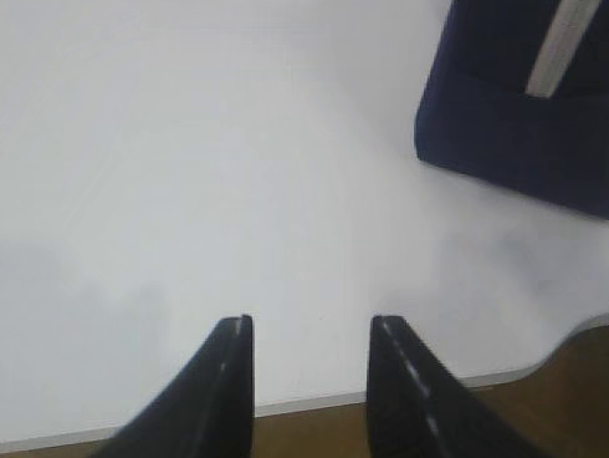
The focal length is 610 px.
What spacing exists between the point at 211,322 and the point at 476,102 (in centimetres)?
21.1

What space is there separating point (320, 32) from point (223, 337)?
454 millimetres

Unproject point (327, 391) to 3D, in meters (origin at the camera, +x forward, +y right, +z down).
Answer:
(0.338, 0.012, 0.088)

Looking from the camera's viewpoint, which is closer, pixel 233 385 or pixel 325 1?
pixel 233 385

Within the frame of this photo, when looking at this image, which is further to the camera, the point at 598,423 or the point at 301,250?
the point at 598,423

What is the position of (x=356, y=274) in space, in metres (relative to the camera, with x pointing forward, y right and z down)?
(0.379, 0.032, 0.028)

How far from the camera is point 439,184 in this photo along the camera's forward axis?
419 millimetres

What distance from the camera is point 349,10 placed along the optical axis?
53.7 centimetres

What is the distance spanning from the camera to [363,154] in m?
0.44

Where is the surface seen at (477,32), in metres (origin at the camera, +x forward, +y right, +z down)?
(0.350, 0.100, -0.113)

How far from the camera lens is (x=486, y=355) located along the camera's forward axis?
1.147 ft

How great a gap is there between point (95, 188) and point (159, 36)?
0.552 feet

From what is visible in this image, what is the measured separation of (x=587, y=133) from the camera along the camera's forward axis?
382 mm

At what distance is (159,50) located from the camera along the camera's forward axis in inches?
19.92

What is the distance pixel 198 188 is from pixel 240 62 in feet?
0.44

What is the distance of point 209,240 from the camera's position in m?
0.39

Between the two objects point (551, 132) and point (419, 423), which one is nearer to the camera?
point (419, 423)

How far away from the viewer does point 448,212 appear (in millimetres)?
406

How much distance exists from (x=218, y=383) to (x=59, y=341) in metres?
0.30

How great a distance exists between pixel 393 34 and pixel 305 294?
0.26 metres

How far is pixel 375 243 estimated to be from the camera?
1.288 ft

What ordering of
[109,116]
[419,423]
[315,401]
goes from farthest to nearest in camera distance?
[109,116], [315,401], [419,423]

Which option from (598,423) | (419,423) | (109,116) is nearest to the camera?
(419,423)
